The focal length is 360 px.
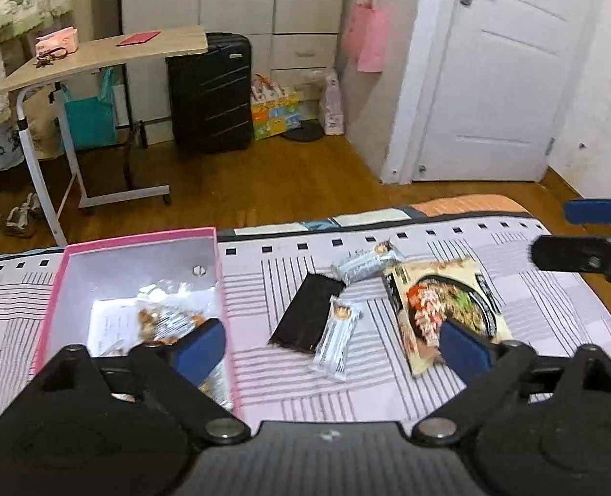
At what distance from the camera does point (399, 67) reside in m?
1.211

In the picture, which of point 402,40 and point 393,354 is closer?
point 393,354

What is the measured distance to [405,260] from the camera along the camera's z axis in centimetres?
54.7

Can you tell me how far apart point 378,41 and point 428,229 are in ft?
3.293

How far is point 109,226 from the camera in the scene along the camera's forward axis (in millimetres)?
1205

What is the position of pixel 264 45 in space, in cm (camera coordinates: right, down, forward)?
(-20.9, -96.2, 153.1)

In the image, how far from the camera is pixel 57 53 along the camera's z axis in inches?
28.33

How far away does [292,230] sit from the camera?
0.615m

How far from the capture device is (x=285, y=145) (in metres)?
1.713

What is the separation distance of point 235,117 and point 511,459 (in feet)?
5.376

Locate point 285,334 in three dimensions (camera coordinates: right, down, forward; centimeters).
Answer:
(-2.5, 10.6, 43.4)

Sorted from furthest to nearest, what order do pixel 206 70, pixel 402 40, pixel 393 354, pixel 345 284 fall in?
1. pixel 206 70
2. pixel 402 40
3. pixel 345 284
4. pixel 393 354

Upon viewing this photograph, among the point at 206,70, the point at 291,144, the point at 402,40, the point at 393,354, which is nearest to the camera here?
the point at 393,354

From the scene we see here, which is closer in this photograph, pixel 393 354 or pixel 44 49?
pixel 393 354

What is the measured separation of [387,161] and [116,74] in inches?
47.81

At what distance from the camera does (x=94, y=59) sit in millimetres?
702

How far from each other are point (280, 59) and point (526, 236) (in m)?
1.462

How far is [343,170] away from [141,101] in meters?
1.003

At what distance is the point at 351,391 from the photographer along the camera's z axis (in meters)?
0.393

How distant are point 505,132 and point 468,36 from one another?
0.533 m

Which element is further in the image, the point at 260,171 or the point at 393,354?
the point at 260,171

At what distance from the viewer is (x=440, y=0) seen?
98.9cm

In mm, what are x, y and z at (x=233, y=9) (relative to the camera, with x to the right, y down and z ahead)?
(-342, -1064, 1355)
